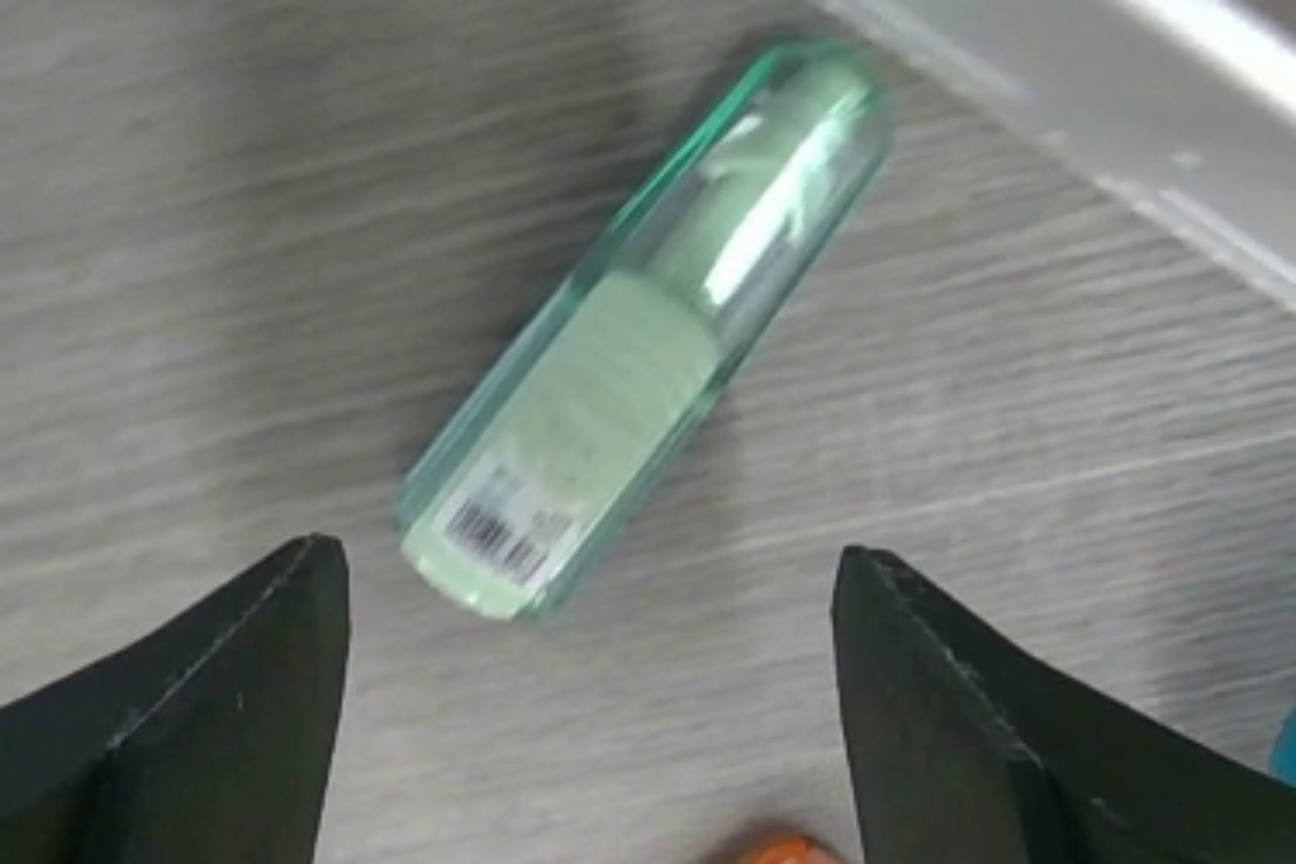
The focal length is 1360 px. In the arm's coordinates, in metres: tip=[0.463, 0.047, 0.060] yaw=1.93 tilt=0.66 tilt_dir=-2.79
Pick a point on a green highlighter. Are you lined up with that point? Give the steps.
Green highlighter: pixel (547, 457)
Where the gripper would land, going straight down: (587, 515)
Gap right in the image ≈ -0.006 m
Gap up in the image ≈ 0.007 m
Image right, in the arm's axes = (cos(yaw), sin(yaw)) = (cos(1.93), sin(1.93)) = (-0.352, 0.936)
Image up, in the arm's axes = (-sin(yaw), cos(yaw)) = (-0.936, -0.352)
Move = gap right × image right + gap up × image up = -0.006 × (-0.352, 0.936) + 0.007 × (-0.936, -0.352) = (-0.004, -0.008) m
Target = tip + move = (0.463, 0.047) + (-0.004, -0.008) = (0.459, 0.039) m
Length of the move = √((-0.004)² + (-0.008)²) = 0.009 m
Lined up (within 0.02 m)? 0.009 < 0.02, so yes
